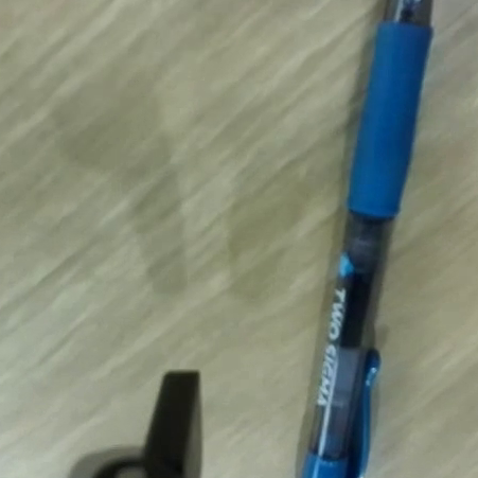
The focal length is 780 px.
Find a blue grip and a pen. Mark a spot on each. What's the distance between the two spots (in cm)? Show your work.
Blue grip: at (385, 141), depth ≈ 14.9 cm
Pen: at (342, 403), depth ≈ 17.1 cm
Gap in the image plane ≈ 5.3 cm
Depth gap = 17.1 - 14.9 = 2.2 cm
Total distance = √(gap in the image plane² + depth gap²) = √(5.3² + 2.2²) = 5.7 cm
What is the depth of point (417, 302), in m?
0.177
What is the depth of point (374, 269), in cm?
16.0
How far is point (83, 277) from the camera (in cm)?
17.1
